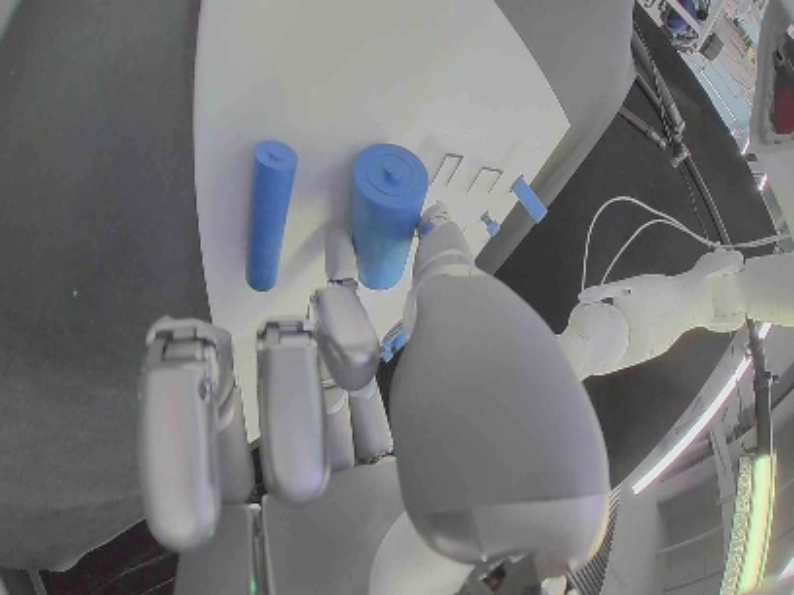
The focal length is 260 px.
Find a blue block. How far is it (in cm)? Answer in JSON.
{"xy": [275, 162], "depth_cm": 7.0}
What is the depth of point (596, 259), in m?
0.640
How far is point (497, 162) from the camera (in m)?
0.202
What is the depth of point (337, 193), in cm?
11.5
